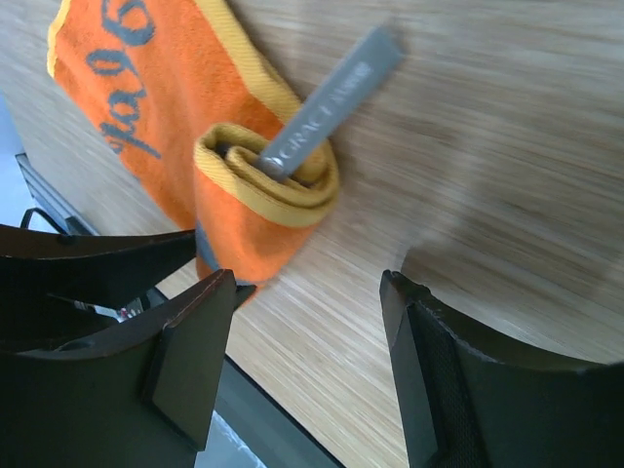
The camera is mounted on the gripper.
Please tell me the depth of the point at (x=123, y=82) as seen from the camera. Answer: The point at (x=123, y=82) sits about 216 mm away.
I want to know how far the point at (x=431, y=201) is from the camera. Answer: 128 mm or so.
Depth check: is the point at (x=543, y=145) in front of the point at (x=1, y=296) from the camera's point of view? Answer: Yes.
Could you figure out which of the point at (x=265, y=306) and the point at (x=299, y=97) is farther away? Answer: The farther one is the point at (x=265, y=306).
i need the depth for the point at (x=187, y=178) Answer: Looks like 211 mm.
